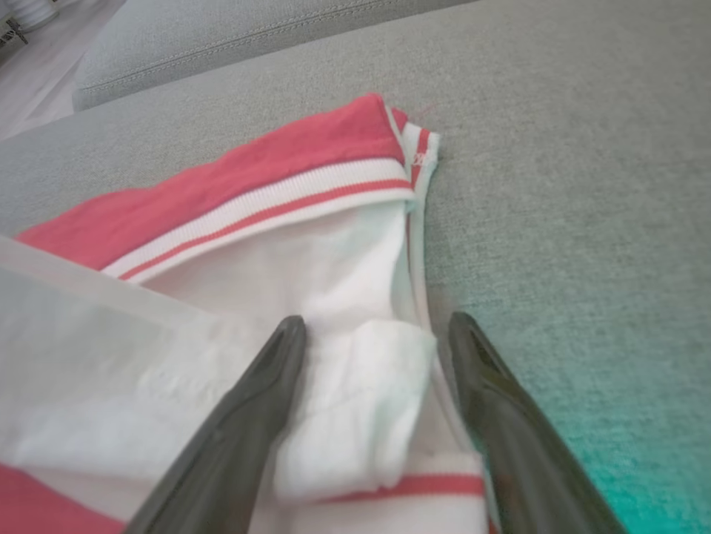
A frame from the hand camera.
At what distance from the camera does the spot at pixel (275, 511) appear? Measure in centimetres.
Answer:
7.5 centimetres
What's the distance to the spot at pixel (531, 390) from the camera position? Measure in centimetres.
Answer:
8.1 centimetres
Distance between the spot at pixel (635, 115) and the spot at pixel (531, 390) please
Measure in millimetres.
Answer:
108 millimetres
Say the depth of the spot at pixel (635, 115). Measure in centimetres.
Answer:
12.4 centimetres
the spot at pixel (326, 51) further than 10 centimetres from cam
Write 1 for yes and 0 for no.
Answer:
1
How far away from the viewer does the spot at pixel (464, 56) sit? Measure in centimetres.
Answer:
17.6 centimetres
